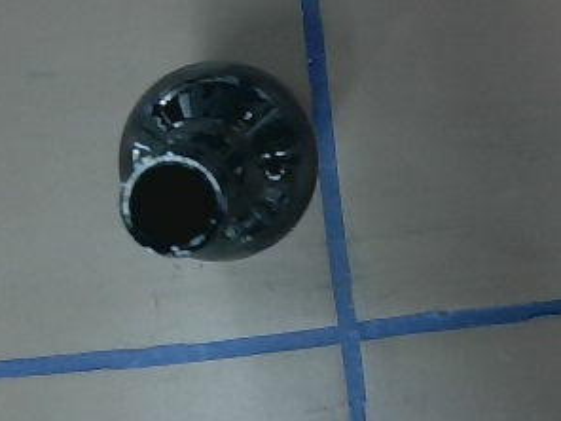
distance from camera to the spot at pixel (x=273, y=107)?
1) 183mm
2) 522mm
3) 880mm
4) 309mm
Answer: 4
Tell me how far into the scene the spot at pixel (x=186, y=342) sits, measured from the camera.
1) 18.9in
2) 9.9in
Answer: 1
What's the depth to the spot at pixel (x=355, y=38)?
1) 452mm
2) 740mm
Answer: 1
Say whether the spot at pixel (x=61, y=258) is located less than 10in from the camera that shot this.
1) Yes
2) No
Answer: 2
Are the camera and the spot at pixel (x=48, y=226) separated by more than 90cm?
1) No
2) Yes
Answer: 1
